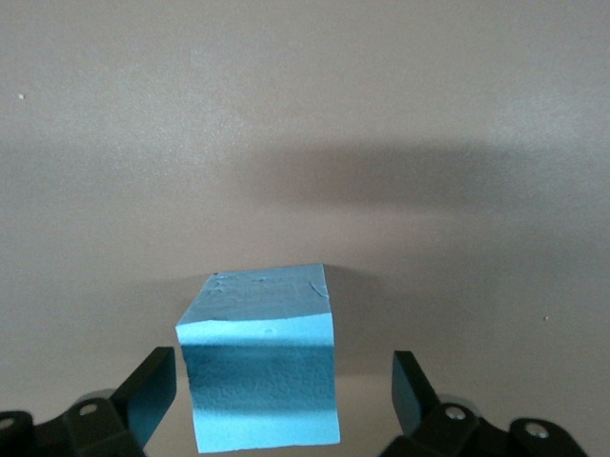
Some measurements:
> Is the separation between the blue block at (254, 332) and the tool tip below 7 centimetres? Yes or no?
Yes
